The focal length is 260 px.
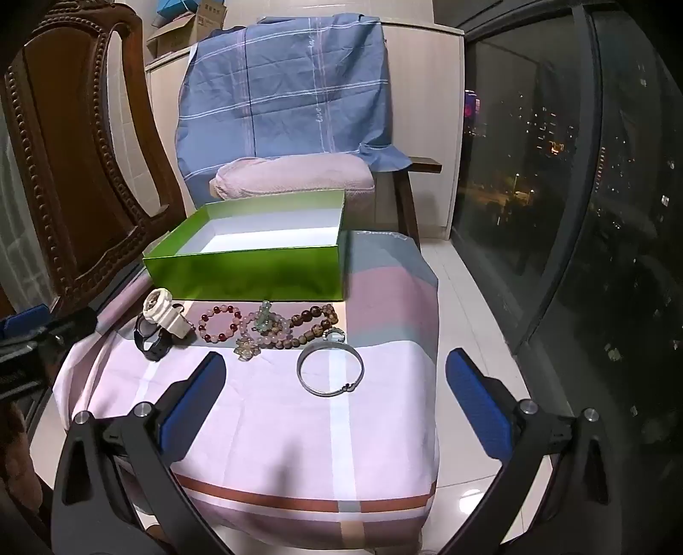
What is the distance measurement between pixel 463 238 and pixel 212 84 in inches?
54.81

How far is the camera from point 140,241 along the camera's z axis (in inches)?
12.91

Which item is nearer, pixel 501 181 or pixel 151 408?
pixel 151 408

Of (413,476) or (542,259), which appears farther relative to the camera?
(542,259)

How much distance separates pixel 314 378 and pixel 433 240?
1238mm

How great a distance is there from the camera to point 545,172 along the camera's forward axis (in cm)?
54.7

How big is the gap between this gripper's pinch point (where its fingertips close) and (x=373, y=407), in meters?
0.10

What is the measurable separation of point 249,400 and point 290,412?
0.129ft

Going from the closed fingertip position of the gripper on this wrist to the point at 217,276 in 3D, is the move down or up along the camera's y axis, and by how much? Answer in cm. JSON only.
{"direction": "up", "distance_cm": 3.8}

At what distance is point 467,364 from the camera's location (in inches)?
3.61

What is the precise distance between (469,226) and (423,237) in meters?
0.27

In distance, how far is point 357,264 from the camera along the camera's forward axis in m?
0.36

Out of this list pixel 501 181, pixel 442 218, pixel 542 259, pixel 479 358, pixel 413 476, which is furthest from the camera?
pixel 442 218

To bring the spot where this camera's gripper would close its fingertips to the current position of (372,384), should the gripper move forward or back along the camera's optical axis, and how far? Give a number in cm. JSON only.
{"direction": "forward", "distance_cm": 8.4}

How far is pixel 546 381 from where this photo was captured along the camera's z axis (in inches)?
20.41

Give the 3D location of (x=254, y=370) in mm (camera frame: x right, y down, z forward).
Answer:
(-79, 88, 231)

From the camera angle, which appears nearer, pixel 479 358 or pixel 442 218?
pixel 479 358

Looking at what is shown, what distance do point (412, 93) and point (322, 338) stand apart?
1.12 m

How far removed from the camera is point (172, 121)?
97.4 centimetres

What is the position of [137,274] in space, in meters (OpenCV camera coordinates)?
(-0.311, -0.005, 0.322)

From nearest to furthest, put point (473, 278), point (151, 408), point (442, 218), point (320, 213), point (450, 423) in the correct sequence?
point (151, 408), point (320, 213), point (450, 423), point (473, 278), point (442, 218)

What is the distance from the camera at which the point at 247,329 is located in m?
0.28

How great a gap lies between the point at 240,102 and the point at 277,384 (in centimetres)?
114.1

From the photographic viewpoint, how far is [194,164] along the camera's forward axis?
35.35 inches

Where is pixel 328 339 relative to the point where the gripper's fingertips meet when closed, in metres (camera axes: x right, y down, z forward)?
(-0.010, 0.025, 0.129)

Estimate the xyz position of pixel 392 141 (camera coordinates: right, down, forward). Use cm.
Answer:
(24.0, -60.3, 103.2)

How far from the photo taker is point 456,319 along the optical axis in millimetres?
854
